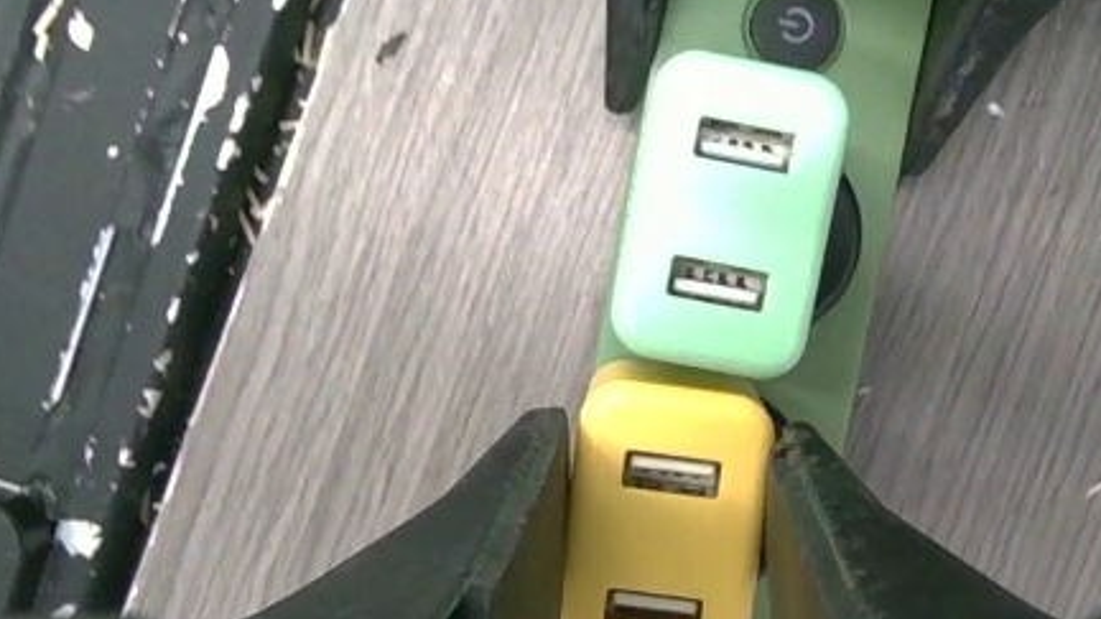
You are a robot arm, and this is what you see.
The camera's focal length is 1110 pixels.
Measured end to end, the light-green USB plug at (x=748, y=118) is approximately four centimetres.
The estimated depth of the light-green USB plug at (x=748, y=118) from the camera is fourteen centimetres.
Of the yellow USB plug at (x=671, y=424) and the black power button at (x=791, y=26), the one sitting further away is the black power button.
